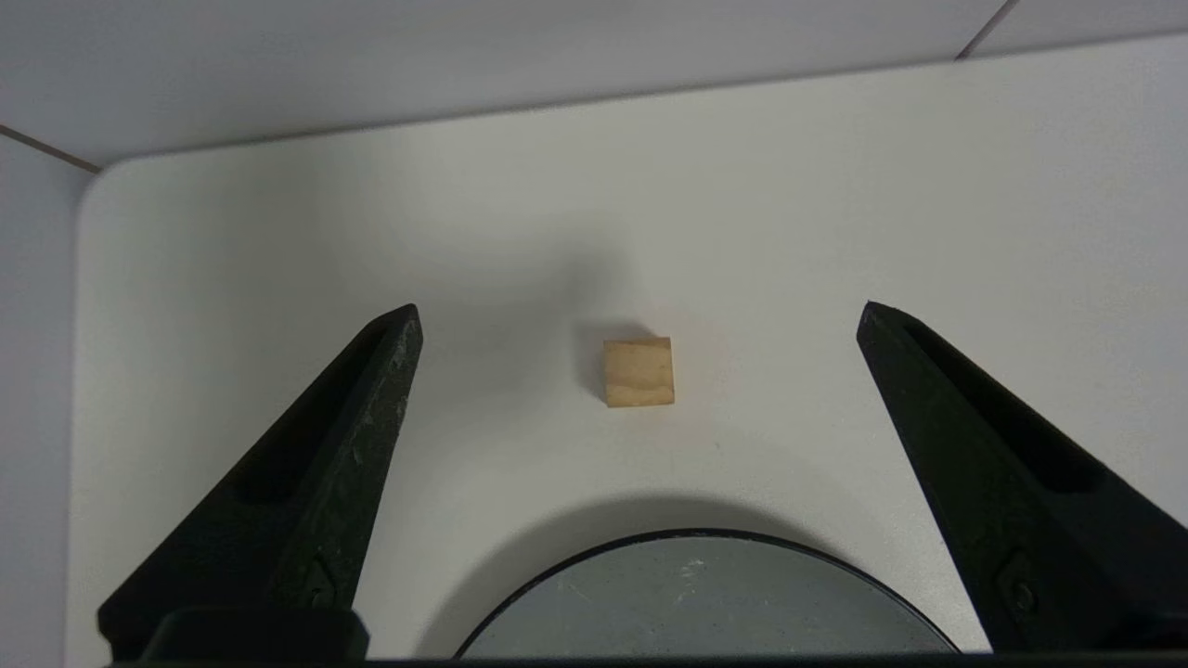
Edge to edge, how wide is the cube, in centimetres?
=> Looks like 2.7cm.
